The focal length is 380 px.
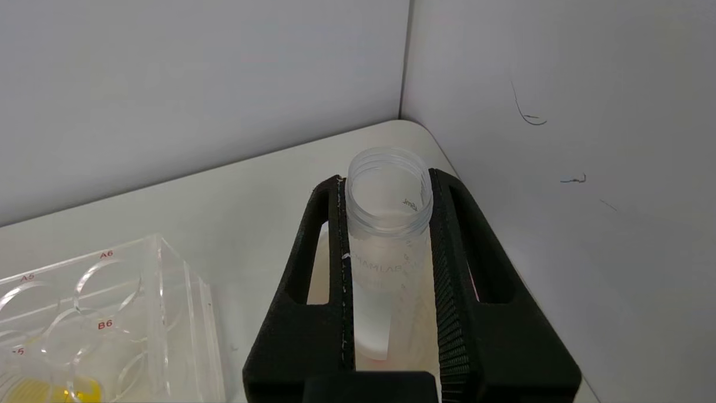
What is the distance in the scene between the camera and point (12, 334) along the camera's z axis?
17.7 cm

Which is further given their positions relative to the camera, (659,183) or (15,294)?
(15,294)

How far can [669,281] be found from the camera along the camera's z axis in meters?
0.148

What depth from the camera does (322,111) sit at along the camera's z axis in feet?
1.062

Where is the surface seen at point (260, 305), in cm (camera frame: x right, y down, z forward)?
(-6.3, 6.7, 24.6)

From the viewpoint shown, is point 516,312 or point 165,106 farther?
point 165,106

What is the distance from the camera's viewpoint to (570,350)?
222 mm

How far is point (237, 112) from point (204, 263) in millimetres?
116

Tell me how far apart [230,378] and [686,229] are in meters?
0.229

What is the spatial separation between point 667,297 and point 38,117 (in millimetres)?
350

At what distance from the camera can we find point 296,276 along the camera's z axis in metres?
0.119

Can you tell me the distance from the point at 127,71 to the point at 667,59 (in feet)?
0.897

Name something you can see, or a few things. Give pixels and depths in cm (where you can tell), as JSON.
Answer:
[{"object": "clear tube", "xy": [389, 245]}, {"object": "empty test tube", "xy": [389, 221], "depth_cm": 14.7}]

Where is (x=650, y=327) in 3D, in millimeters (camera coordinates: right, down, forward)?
(125, 54, 162)

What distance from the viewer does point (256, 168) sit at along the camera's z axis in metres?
0.310

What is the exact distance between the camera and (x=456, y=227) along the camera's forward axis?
0.132 meters

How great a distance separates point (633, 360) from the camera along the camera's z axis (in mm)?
177

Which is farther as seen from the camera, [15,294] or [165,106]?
[165,106]
